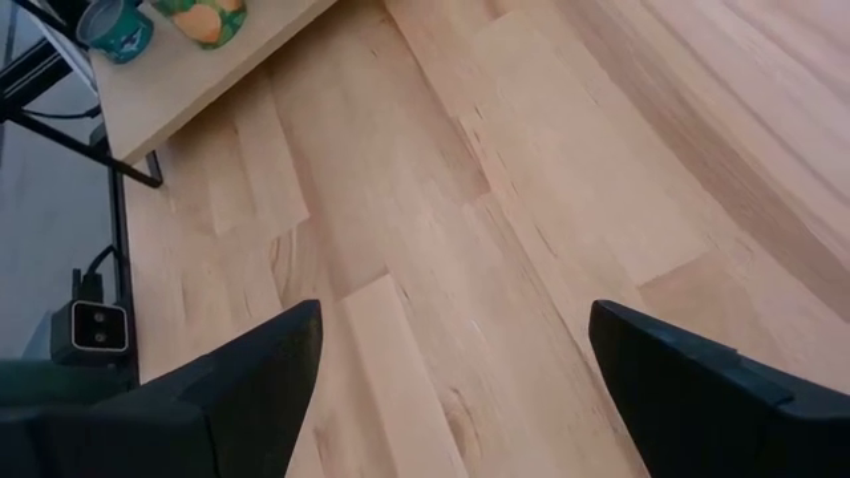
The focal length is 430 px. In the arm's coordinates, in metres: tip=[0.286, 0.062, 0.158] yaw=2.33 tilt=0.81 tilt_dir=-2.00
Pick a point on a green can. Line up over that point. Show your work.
Green can: at (207, 20)
Going straight down, the gripper lands at: (542, 372)
Gap right in the picture ≈ -0.257 m
Gap up in the picture ≈ 0.306 m
Picture right, in the arm's axes = (cos(yaw), sin(yaw)) = (cos(2.33), sin(2.33)) = (-0.688, 0.725)
Picture up, in the arm's axes = (-sin(yaw), cos(yaw)) = (-0.725, -0.688)
Move = gap right * picture right + gap up * picture up = -0.257 * (-0.688, 0.725) + 0.306 * (-0.725, -0.688) = (-0.045, -0.397) m
Goal = tip + move = (0.286, 0.062) + (-0.045, -0.397) = (0.241, -0.335) m
Length of the move = sqrt((-0.045)^2 + (-0.397)^2) = 0.400 m
Lined up to begin with (within 0.02 m)? 0.400 >= 0.02, so no
